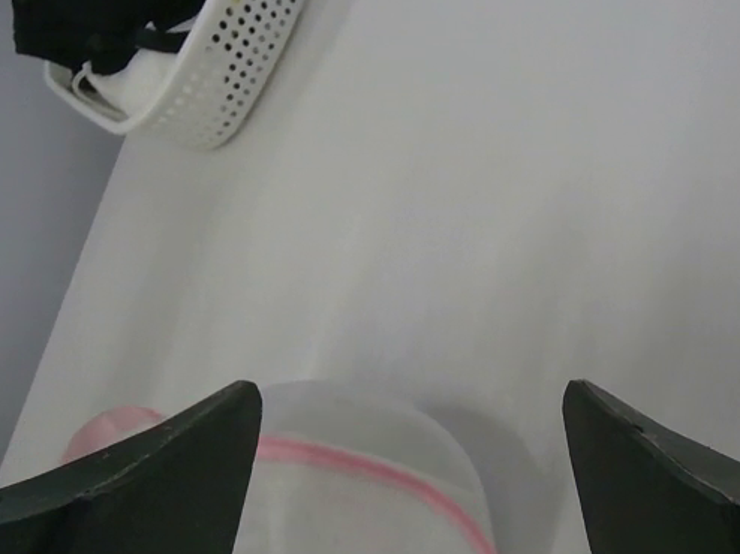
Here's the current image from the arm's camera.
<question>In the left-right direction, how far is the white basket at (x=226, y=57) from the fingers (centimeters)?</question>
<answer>left: 15.6 cm</answer>
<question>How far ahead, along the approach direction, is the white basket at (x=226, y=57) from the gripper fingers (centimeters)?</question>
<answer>roughly 38.6 cm</answer>
